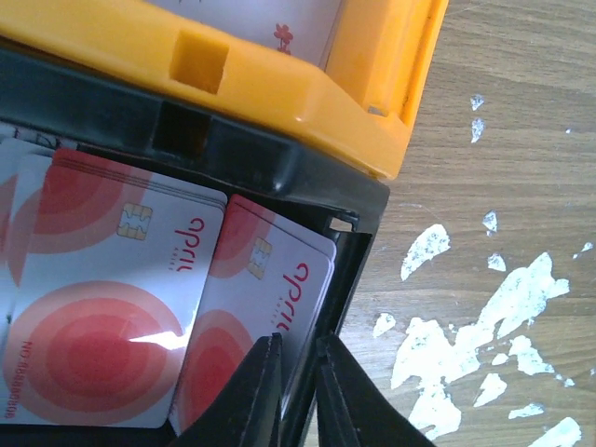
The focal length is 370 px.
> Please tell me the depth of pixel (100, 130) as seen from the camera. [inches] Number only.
2.0
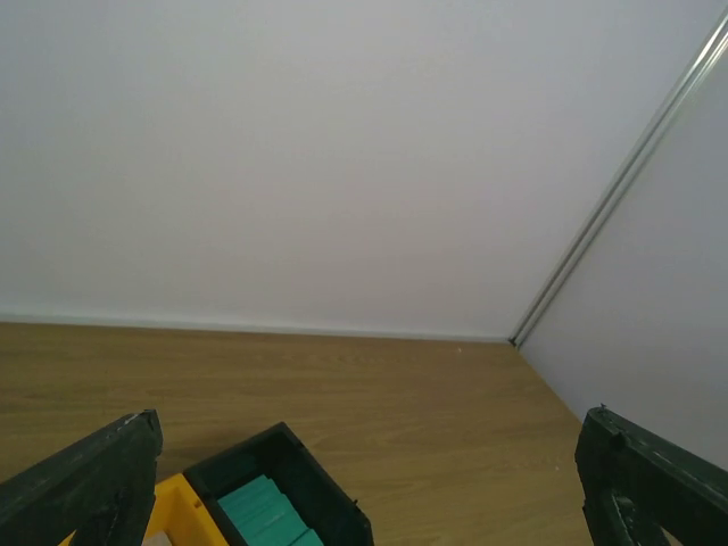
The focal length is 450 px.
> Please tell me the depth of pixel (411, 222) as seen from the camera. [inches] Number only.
29.8
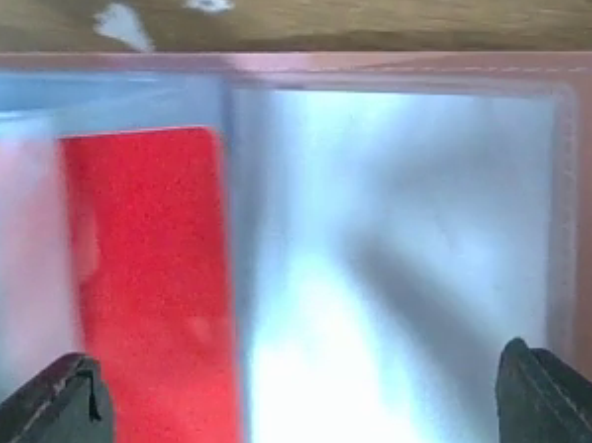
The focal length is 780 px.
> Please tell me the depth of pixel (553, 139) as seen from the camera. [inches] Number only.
4.4
